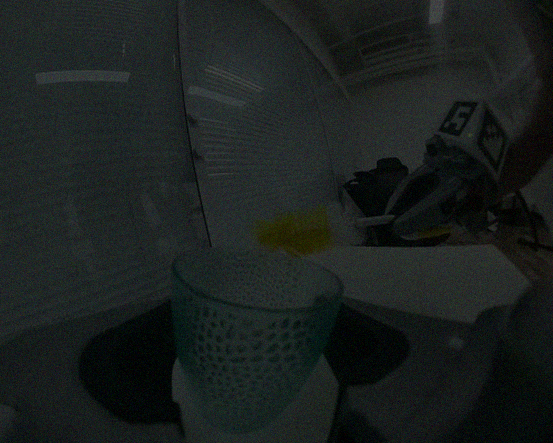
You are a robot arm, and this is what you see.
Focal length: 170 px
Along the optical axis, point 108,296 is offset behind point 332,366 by fifteen centimetres.
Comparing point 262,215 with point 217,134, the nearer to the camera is point 217,134.
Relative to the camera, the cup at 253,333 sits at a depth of four centimetres.
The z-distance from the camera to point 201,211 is forty centimetres.
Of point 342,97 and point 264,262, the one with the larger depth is point 342,97.
